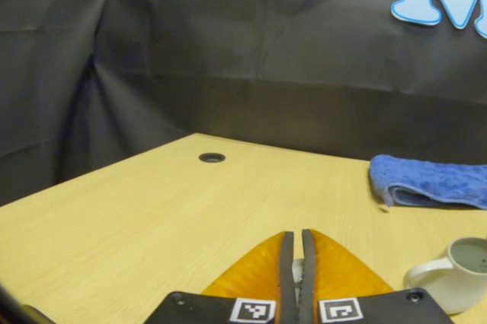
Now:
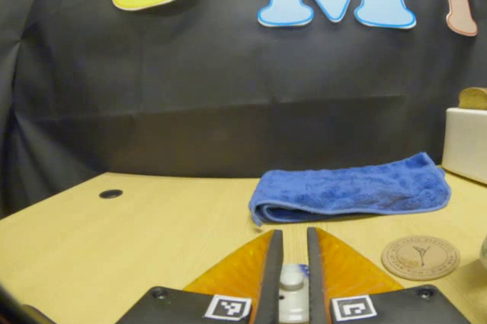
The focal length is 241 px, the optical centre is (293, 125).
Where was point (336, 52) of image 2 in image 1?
[455, 56]
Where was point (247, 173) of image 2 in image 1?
[352, 153]
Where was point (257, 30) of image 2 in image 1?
[388, 21]
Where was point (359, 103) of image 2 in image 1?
[466, 106]
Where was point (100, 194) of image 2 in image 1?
[200, 156]
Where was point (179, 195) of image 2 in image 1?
[289, 167]
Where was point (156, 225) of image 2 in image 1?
[278, 195]
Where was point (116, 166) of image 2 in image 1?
[209, 129]
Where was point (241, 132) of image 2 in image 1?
[359, 115]
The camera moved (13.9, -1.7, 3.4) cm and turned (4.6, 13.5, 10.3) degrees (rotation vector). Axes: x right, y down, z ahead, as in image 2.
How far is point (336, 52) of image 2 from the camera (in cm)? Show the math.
Match in image 1: (455, 56)
Lens distortion: too large to triangulate
Depth by eye ≈ 52.4 cm
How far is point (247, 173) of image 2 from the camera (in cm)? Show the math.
Match in image 1: (352, 153)
Lens distortion: too large to triangulate
Depth by eye ≈ 56.5 cm
